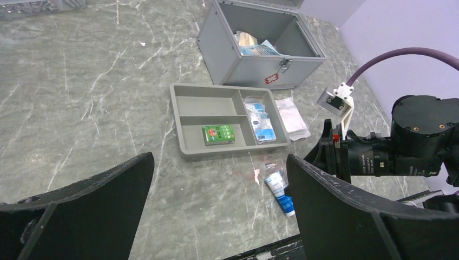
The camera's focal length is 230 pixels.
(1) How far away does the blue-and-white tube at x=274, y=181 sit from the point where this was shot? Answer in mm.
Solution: 437 mm.
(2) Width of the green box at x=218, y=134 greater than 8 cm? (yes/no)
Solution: No.
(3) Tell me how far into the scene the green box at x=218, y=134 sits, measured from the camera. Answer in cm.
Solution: 43.8 cm.
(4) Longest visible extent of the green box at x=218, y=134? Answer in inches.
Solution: 2.3 in.
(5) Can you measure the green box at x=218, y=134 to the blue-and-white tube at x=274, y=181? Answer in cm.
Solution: 13.7 cm.
